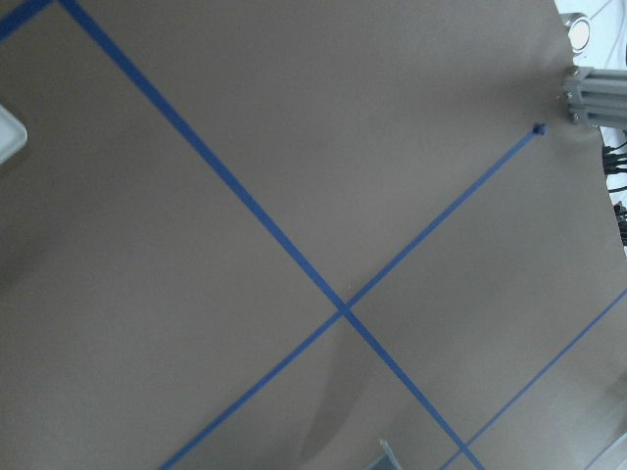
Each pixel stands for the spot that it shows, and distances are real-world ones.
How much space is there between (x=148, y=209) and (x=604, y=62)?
28.17 inches

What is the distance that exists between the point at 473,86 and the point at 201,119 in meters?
0.29

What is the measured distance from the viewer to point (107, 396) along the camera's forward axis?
1.430 feet

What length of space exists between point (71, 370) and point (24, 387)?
0.04m

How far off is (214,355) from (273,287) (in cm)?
9.4

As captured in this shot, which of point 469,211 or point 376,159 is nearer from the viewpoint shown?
point 376,159

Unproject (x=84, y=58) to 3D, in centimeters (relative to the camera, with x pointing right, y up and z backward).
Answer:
(-16.8, 13.2, -33.3)

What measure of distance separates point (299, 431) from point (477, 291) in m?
0.29

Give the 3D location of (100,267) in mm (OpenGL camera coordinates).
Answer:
(-183, -26, -391)

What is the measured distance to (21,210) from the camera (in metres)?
0.35

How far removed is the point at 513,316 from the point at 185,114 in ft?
1.76

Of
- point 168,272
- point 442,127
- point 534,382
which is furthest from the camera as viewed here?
point 534,382

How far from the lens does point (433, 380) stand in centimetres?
63.9

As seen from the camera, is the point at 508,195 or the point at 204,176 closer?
the point at 204,176

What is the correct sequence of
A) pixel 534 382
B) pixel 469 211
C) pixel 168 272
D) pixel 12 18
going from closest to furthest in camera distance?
pixel 12 18 → pixel 168 272 → pixel 469 211 → pixel 534 382

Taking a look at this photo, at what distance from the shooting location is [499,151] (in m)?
0.54

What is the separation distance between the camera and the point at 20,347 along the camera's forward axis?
15.18 inches

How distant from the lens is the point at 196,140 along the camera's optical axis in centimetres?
38.8

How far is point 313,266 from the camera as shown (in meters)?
0.48

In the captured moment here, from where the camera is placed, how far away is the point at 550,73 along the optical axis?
0.53 metres

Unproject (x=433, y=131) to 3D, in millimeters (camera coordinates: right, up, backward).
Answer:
(128, 114, -488)

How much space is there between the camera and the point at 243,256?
445 mm
